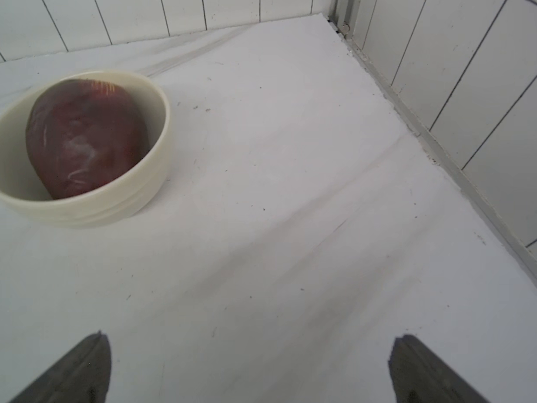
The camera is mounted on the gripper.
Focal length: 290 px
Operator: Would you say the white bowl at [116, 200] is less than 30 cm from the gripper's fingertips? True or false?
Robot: True
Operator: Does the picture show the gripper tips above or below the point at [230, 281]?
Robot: Below
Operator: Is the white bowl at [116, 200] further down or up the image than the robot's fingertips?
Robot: Up
